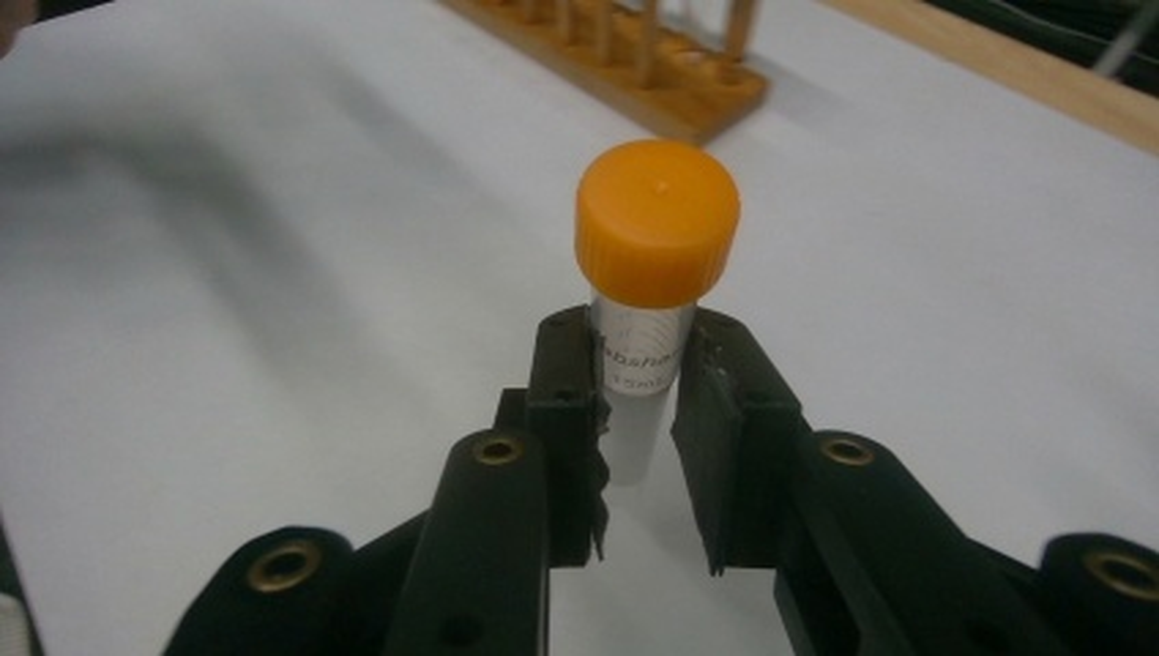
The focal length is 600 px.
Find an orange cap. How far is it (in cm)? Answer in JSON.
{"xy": [657, 198], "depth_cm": 6.4}
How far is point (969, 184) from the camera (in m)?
0.299
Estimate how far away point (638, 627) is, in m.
0.184
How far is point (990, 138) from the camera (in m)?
0.319
